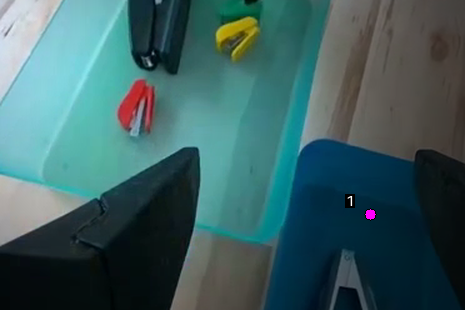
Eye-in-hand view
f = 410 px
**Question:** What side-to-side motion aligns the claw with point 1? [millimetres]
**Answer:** 65 millimeters to the right.

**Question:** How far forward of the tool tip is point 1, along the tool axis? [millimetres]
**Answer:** 170 millimeters.

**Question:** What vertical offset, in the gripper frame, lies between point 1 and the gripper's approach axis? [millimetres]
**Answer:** 131 millimeters down.

